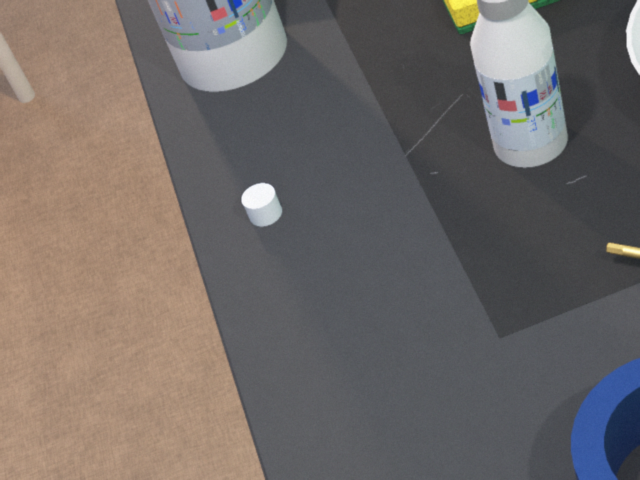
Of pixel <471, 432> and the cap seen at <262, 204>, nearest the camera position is pixel <471, 432>.
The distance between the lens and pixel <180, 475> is 148 centimeters.
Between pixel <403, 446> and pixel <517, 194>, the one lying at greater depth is pixel <517, 194>.
